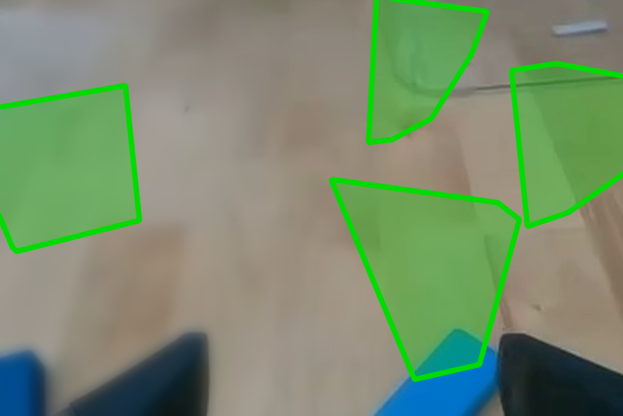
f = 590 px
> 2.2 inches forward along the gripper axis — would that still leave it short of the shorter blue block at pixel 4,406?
Yes.
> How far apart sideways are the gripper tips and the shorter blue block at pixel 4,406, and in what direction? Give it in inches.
Left by 4.8 inches.
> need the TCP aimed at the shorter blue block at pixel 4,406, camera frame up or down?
Down.
